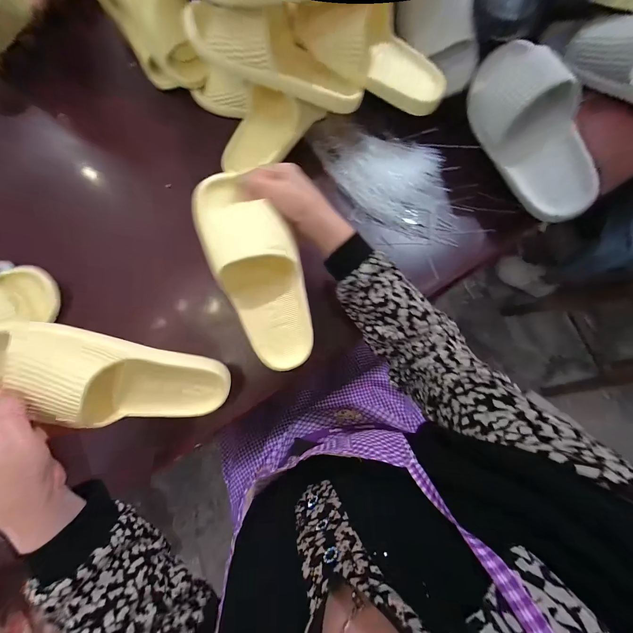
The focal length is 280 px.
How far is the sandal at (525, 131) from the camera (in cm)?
40.6
